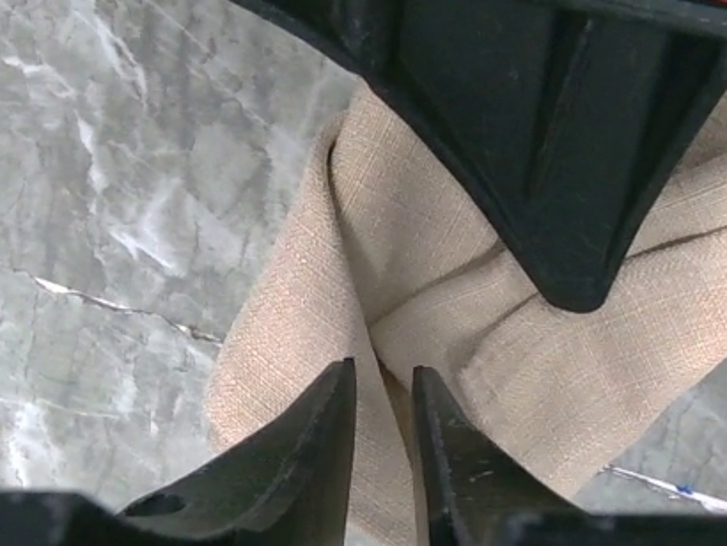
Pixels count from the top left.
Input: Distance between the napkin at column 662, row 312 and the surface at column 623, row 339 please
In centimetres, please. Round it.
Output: 1 cm
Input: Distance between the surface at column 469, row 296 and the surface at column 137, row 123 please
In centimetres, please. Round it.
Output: 10 cm
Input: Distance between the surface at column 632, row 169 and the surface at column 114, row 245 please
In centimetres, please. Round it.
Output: 13 cm
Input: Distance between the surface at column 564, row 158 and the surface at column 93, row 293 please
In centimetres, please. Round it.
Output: 13 cm
